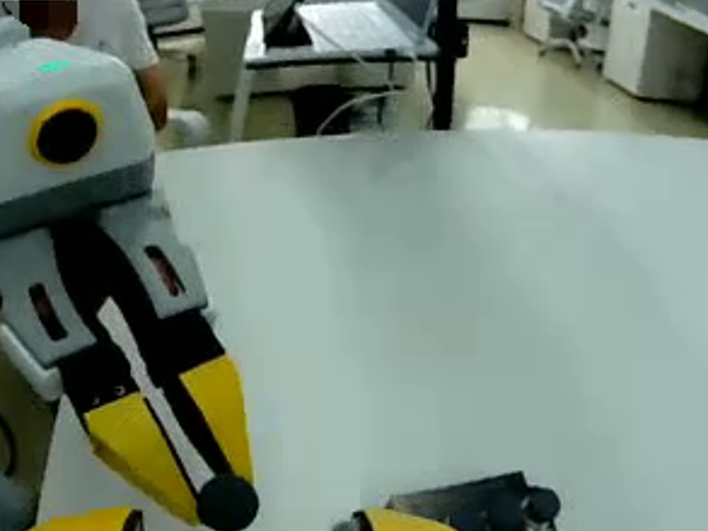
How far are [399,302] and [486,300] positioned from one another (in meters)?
0.078

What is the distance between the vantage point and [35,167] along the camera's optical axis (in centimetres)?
14.5

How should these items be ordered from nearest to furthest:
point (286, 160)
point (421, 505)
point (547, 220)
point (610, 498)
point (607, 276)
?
1. point (421, 505)
2. point (610, 498)
3. point (607, 276)
4. point (547, 220)
5. point (286, 160)

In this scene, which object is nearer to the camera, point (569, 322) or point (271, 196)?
point (569, 322)

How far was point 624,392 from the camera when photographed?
0.356 m

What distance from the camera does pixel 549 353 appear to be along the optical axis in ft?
1.267

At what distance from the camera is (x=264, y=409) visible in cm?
33.2

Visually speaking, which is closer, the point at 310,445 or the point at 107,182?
the point at 107,182

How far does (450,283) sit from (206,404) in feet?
1.049

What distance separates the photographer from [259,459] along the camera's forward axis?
11.86 inches

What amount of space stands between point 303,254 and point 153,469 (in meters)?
0.337

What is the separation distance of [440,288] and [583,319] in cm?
13.3

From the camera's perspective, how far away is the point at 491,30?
4272 mm

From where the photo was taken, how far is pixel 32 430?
104.8cm

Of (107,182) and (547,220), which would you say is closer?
(107,182)

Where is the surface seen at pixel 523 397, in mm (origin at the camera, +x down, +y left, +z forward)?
(93, -127, 352)

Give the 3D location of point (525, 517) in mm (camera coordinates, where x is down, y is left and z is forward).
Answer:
(123, -93, 226)

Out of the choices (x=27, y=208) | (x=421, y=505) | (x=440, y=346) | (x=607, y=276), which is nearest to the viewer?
(x=27, y=208)

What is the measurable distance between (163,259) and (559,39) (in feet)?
14.235

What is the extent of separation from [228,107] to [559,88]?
2152 mm

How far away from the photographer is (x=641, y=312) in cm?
42.7

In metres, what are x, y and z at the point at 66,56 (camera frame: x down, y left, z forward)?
(-0.076, 0.098, 0.149)

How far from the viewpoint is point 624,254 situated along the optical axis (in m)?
0.495
